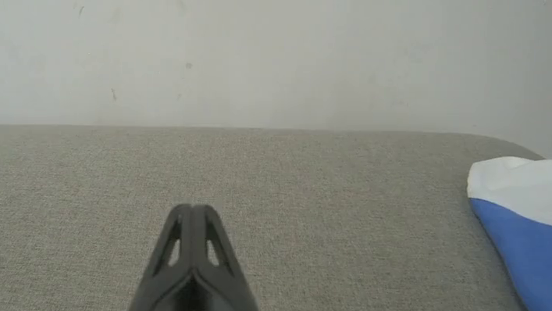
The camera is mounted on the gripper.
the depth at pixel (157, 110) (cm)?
It's 59.5 cm away.
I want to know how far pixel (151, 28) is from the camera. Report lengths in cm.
The camera is 52.7 cm from pixel (151, 28).
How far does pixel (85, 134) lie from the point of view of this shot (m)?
Depth: 0.416 m.
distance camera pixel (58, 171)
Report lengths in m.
It's 0.336 m away.
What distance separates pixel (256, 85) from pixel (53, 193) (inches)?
I'd say 13.8 in.
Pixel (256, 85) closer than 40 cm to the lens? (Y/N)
N.
